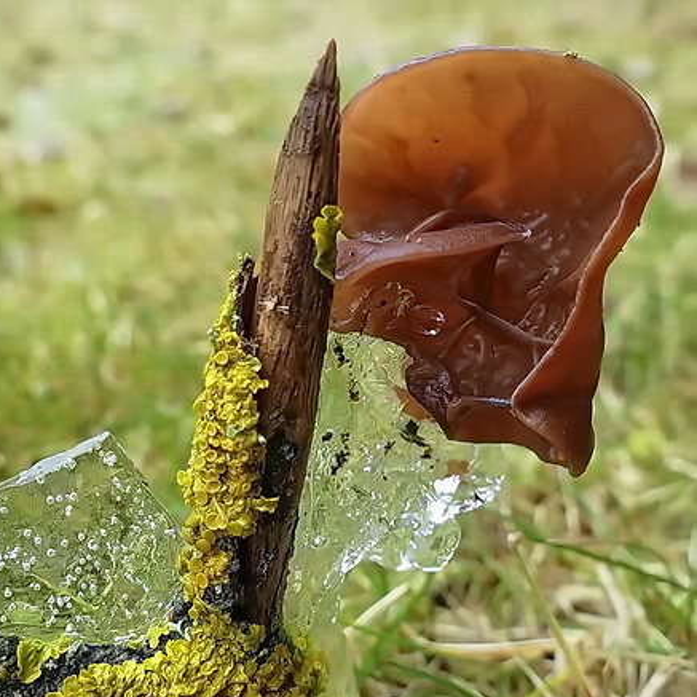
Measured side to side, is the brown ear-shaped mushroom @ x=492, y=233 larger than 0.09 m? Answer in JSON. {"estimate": false}
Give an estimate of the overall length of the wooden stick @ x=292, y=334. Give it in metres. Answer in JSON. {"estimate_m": 0.077}
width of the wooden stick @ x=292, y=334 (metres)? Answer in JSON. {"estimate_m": 0.010}
